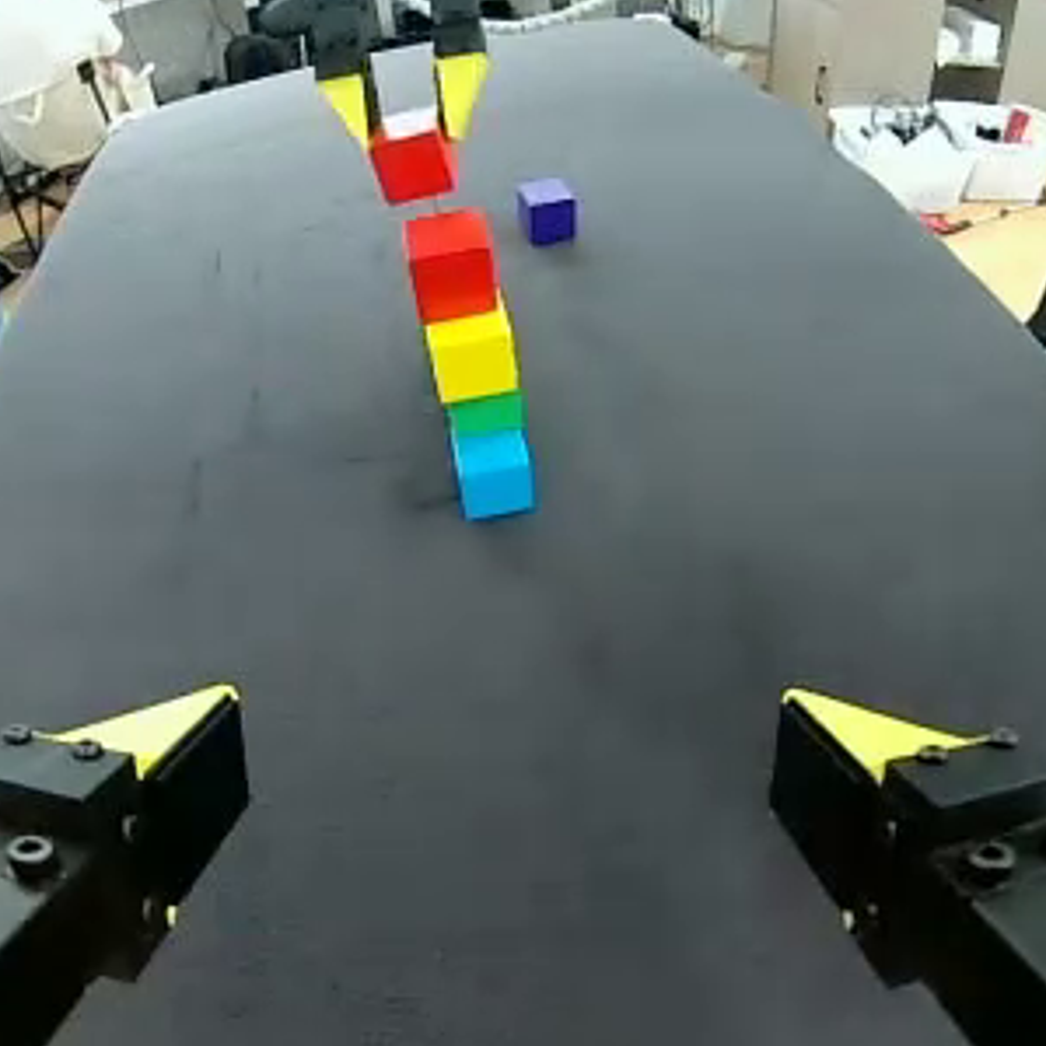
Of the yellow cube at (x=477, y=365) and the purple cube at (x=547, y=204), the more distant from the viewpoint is the purple cube.
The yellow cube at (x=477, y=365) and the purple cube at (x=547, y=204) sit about 8.3 inches from each other.
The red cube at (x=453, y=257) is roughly 1.2 inches across.
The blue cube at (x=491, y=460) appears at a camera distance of 12.1 inches.
